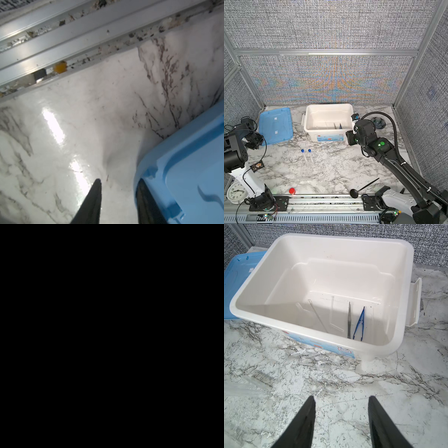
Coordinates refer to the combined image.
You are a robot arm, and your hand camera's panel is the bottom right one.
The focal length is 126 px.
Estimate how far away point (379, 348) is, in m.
0.17
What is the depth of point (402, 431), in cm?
27.0
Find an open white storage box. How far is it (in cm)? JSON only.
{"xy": [342, 249], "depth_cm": 30.5}
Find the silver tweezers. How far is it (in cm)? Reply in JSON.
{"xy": [349, 321], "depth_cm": 39.0}
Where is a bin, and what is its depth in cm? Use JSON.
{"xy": [408, 282], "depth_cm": 21.2}
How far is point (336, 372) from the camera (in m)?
0.34
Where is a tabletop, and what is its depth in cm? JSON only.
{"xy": [429, 398], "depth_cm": 28.6}
